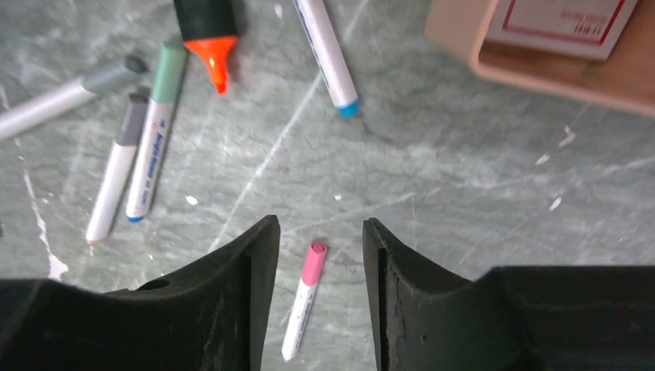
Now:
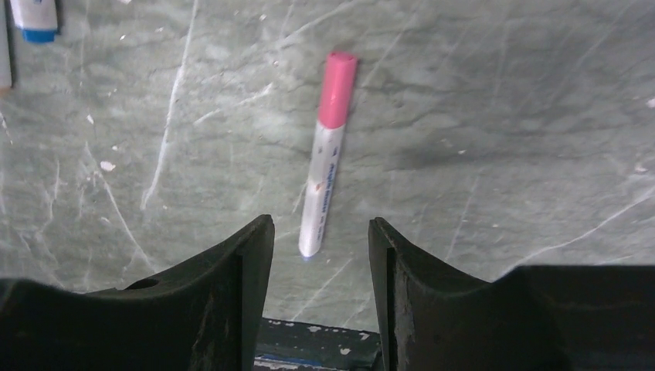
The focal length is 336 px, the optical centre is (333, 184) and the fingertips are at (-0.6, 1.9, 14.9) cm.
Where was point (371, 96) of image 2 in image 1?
[336, 265]
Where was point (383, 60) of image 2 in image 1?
[343, 249]
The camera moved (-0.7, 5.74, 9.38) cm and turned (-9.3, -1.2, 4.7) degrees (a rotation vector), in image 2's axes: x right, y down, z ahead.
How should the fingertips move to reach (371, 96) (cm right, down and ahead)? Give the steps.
Match in image 1: (336, 265)
Lens distortion: small
With the camera's turn undone = (336, 265) rotated by (9.3, 1.2, -4.7) degrees = (347, 208)
Shift in y = 208 − 96 = 112 px
Pixels from centre = 208 − 184 = 24 px
Depth = (focal length × move down − pixels from centre × move ahead) ÷ shift = (336 × 5.74 − 24 × 9.38) ÷ 112 = (1928.64 − 225.12) ÷ 112 = 1703.52 ÷ 112 = 15.2 cm
Right of the camera = (x − centre x) × depth ÷ focal length = (371 − 333) × 15.2 ÷ 336 = 1.7 cm
Down from the camera = (y − centre y) × depth ÷ focal length = (96 − 184) × 15.2 ÷ 336 = -4.0 cm
Offset = (right, down, depth) − fingertips = (1.7, -4.0, 15.2) − (-0.6, 1.9, 14.9) = (2.3, -5.9, 0.3) cm
Between the fingers? no
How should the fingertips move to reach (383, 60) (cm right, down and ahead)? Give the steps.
Match in image 1: (343, 249)
Lens distortion: small
With the camera's turn undone = (343, 249) rotated by (9.3, 1.2, -4.7) degrees = (353, 192)
Shift in y = 192 − 60 = 132 px
Pixels from centre = 192 − 184 = 8 px
Depth = (focal length × move down − pixels from centre × move ahead) ÷ shift = (336 × 5.74 − 8 × 9.38) ÷ 132 = (1928.64 − 75.04) ÷ 132 = 1853.6 ÷ 132 = 14.0 cm
Right of the camera = (x − centre x) × depth ÷ focal length = (383 − 333) × 14.0 ÷ 336 = 2.1 cm
Down from the camera = (y − centre y) × depth ÷ focal length = (60 − 184) × 14.0 ÷ 336 = -5.2 cm
Offset = (right, down, depth) − fingertips = (2.1, -5.2, 14.0) − (-0.6, 1.9, 14.9) = (2.7, -7.1, -0.9) cm
Between the fingers? no
